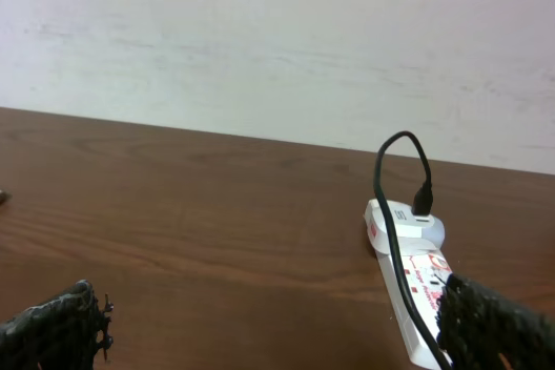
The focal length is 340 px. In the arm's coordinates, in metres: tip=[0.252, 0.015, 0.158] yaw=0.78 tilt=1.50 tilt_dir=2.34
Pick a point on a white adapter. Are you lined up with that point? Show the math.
White adapter: at (419, 230)
Going straight down, the gripper lands: below the image
Gap right in the image ≈ 0.164 m
Gap up in the image ≈ 0.205 m
Image right, in the arm's axes = (cos(yaw), sin(yaw)) = (cos(0.78), sin(0.78)) = (0.711, 0.703)
Image up, in the arm's axes = (-sin(yaw), cos(yaw)) = (-0.703, 0.711)
Move = gap right × image right + gap up × image up = 0.164 × (0.711, 0.703) + 0.205 × (-0.703, 0.711) = (-0.028, 0.261) m
Goal = tip + move = (0.252, 0.015) + (-0.028, 0.261) = (0.224, 0.276) m
Distance to move = √((-0.028)² + 0.261²) = 0.262 m
Lined up (within 0.02 m)? 0.262 ≥ 0.02, so no
